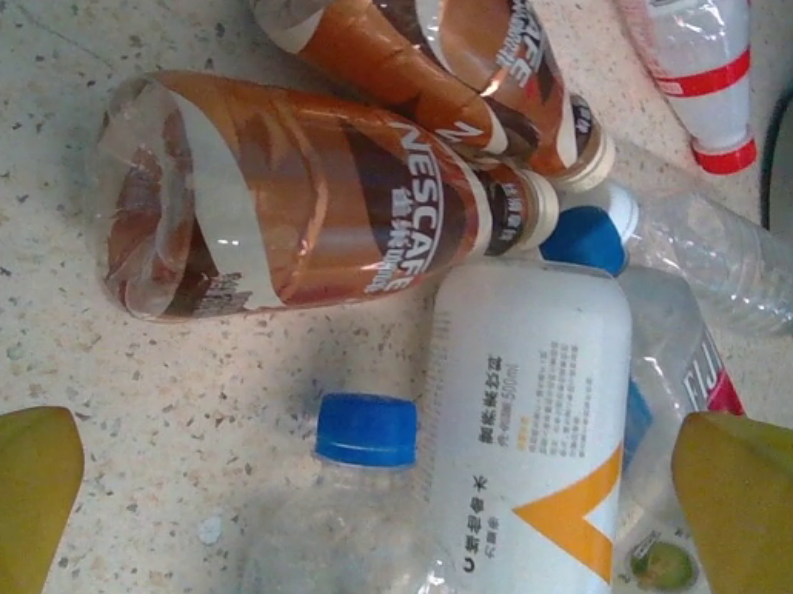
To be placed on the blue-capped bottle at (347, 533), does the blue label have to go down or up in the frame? down
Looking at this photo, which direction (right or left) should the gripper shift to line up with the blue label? right
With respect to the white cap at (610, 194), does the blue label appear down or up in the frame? down
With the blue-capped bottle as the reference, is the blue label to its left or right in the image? right
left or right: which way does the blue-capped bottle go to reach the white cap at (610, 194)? right
